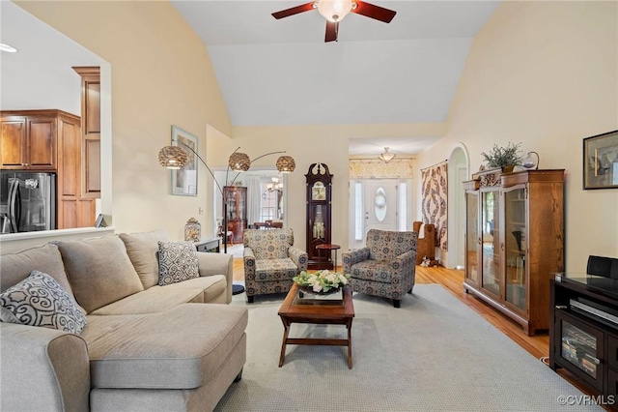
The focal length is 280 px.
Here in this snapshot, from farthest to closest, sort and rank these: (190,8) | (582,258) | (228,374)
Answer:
(190,8) > (582,258) > (228,374)

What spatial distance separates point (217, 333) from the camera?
5.06ft

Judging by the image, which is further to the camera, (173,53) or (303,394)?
(173,53)

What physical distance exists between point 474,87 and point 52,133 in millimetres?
5754

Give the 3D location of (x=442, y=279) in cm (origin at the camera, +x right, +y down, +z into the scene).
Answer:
(219, 121, 463)

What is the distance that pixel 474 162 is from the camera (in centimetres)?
438

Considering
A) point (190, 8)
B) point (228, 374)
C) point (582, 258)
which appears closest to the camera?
point (228, 374)

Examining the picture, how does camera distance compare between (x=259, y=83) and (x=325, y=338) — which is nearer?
(x=325, y=338)

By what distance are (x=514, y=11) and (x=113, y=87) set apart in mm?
4478

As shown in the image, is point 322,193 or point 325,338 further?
point 322,193

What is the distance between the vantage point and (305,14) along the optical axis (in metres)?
3.72

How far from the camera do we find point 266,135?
564 cm

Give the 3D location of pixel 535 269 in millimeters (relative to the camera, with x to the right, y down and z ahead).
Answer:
(2133, 596, 2662)

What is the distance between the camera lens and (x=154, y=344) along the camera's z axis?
1382mm

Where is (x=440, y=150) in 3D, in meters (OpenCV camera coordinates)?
(2.68, -1.13, 5.75)

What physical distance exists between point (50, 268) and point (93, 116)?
169 cm

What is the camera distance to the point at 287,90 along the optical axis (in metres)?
5.09

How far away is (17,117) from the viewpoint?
11.1ft

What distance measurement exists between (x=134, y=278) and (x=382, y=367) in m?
2.13

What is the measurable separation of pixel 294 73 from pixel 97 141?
3197 millimetres

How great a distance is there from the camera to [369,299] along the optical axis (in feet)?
11.9

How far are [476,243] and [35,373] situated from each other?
13.8ft

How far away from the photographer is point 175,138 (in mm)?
3721
